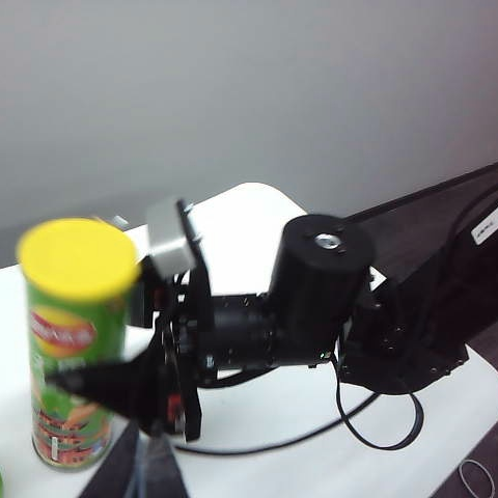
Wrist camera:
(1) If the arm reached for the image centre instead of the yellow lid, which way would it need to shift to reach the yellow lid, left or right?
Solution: left
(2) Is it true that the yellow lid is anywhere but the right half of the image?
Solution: yes
